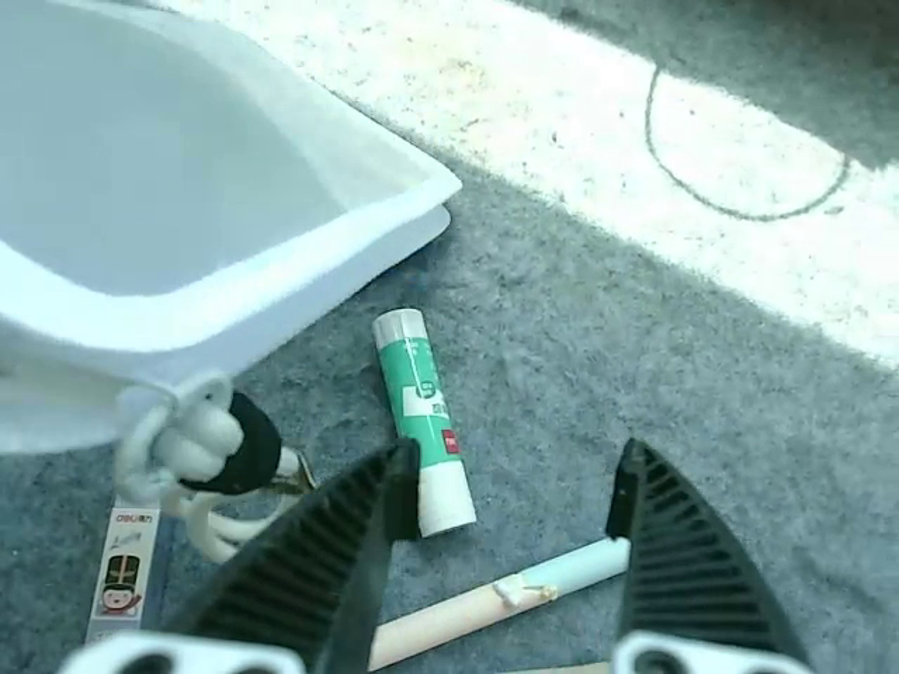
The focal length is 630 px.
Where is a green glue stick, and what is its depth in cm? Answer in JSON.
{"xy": [417, 421], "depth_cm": 22.4}
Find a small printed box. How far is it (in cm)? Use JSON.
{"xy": [124, 569], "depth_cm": 20.6}
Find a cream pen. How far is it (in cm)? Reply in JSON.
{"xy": [492, 604], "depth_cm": 21.2}
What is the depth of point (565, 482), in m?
0.236
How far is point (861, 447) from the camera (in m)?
0.245
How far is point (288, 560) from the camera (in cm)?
9.2
